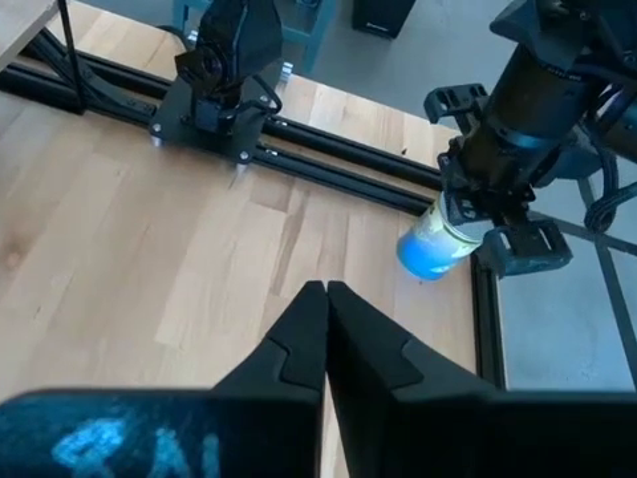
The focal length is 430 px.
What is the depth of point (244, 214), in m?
0.496
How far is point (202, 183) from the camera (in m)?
0.505
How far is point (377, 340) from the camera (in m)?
0.073
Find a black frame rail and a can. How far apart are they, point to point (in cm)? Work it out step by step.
Black frame rail: at (92, 85), depth ~ 49.1 cm
Can: at (437, 243), depth ~ 45.4 cm
Gap across the image ~ 42.5 cm
Depth gap = 49.1 - 45.4 = 3.7 cm
Straight-line distance = sqrt(gap across the image**2 + depth gap**2) = sqrt(42.5**2 + 3.7**2) = 42.7 cm
